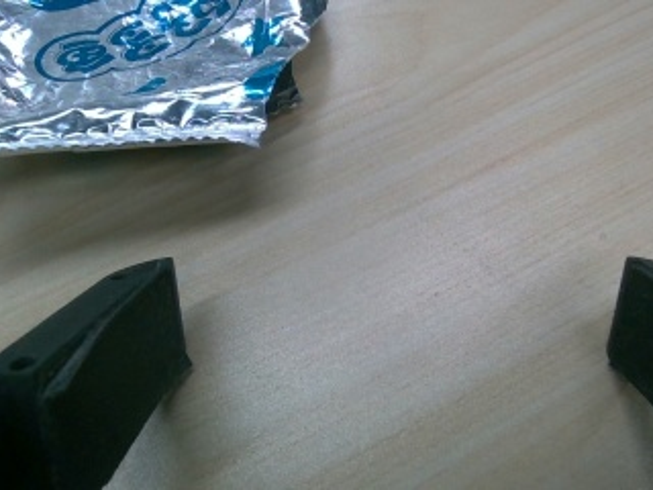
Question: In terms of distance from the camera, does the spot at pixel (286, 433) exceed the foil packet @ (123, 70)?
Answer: no

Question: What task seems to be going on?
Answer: The open gripper seems to be getting ready to pick up the shiny silver and blue packet.

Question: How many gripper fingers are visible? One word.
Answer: Two

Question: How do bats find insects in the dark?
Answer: Many bats make high-pitched calls and listen for the echoes that bounce back.

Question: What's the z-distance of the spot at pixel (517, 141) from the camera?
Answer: 0.122 m

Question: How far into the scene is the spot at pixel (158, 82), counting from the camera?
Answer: 0.127 m

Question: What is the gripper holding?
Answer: Nothing

